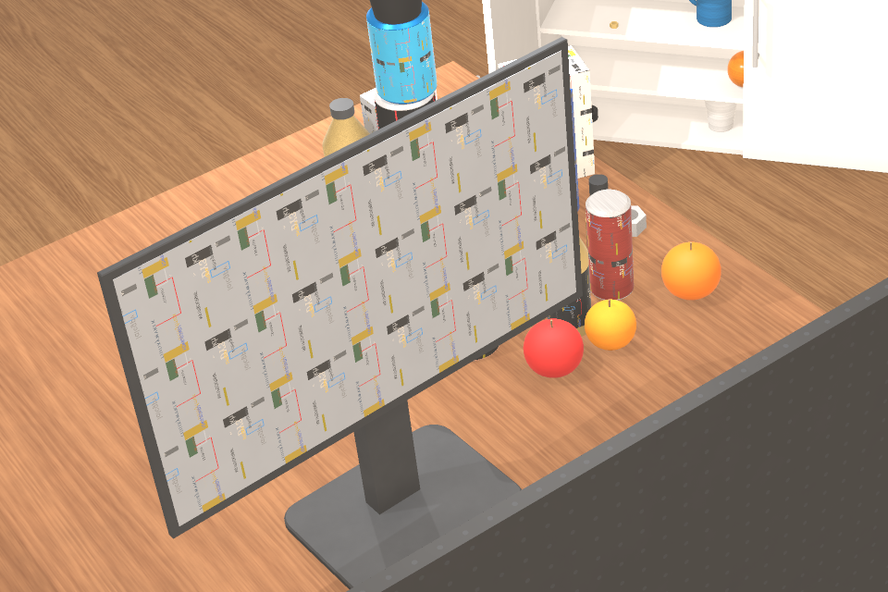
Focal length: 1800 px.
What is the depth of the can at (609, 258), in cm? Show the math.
Real size ≈ 13.7 cm
Edges: (607, 189), (611, 298)
Size in the image = √((611 − 607)² + (298 − 189)²) = 109 px
Depth = focal length × real size ÷ size in the image = 1800 × 13.7 ÷ 109 = 226.2 cm
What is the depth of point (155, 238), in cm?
236.5
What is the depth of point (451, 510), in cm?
191.6
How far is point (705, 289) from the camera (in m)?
2.130
